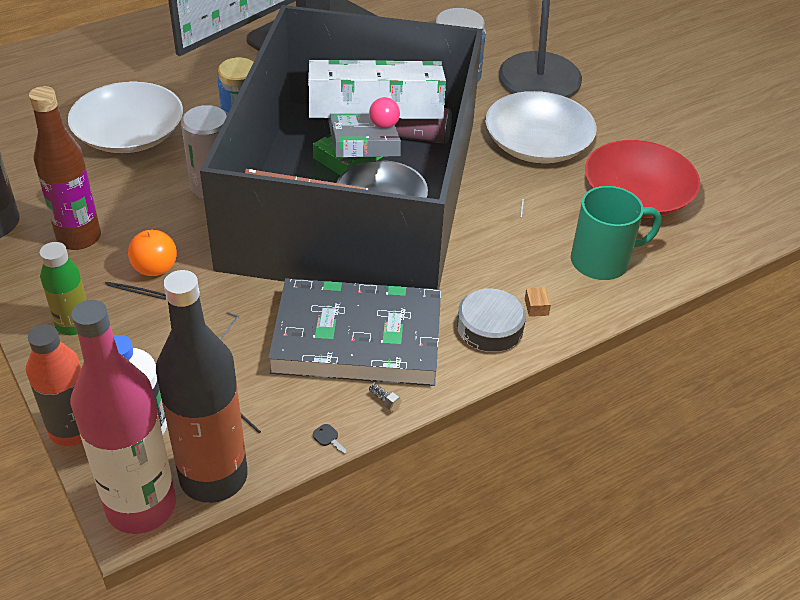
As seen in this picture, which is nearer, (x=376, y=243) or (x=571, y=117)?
(x=376, y=243)

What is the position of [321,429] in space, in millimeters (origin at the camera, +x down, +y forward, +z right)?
(150, 1184, -91)

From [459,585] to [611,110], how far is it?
1008 mm

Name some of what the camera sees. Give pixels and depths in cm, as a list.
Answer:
- bowl (125, 116): 158.9 cm

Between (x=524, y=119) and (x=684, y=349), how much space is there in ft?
3.759

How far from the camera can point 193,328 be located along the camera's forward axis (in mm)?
949

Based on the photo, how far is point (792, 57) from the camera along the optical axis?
5.833ft

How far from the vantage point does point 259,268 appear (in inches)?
52.90

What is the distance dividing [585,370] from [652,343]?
203mm

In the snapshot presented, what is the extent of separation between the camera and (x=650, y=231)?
1384 millimetres

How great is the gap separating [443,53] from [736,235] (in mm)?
500

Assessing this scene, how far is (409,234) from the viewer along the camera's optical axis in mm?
1256

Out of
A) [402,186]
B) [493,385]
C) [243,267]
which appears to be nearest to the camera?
[493,385]

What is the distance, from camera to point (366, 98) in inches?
57.90

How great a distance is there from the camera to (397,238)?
4.147 feet

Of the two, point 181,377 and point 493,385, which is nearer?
point 181,377

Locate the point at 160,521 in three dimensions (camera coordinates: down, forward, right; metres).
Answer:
(0.235, 1.086, -0.254)

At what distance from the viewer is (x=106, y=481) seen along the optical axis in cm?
101.8
